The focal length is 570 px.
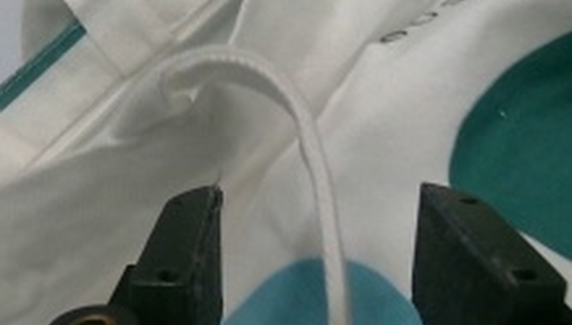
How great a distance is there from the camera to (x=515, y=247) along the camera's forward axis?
0.265ft

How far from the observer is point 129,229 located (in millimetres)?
190

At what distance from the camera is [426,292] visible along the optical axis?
10.0 centimetres

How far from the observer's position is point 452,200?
9.8cm

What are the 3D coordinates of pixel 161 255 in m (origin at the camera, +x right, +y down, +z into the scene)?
(-0.018, 0.014, 0.081)

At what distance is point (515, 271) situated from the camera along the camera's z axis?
7.4 centimetres

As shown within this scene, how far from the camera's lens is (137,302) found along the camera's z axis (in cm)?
7.3

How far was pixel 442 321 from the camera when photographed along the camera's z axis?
0.301 ft

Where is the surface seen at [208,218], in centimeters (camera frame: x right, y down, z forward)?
(-1.3, 1.0, 9.6)

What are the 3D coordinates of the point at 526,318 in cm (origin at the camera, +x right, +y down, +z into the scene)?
(3.0, 2.0, 7.2)

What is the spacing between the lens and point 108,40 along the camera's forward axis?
7.48 inches

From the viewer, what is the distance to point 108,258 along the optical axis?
0.19 metres

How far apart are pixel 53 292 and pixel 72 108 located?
6.1cm
